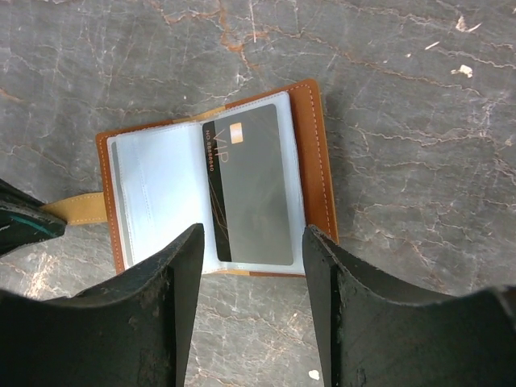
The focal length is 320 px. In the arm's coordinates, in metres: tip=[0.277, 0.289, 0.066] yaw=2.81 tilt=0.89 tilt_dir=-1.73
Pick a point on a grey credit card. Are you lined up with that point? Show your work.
Grey credit card: pixel (244, 165)
Going straight down, the gripper lands at: (261, 226)
Gap right in the image ≈ -0.010 m
Gap up in the image ≈ 0.034 m
Image right, in the arm's axes = (cos(yaw), sin(yaw)) = (cos(2.81), sin(2.81)) = (-0.946, 0.326)
Image up, in the arm's axes = (-sin(yaw), cos(yaw)) = (-0.326, -0.946)
Move = gap right × image right + gap up × image up = -0.010 × (-0.946, 0.326) + 0.034 × (-0.326, -0.946) = (-0.002, -0.035) m
New position = tip + move = (0.277, 0.289) + (-0.002, -0.035) = (0.275, 0.254) m
Length of the move = √((-0.002)² + (-0.035)²) = 0.035 m
Lined up (within 0.02 m)? 0.035 ≥ 0.02, so no
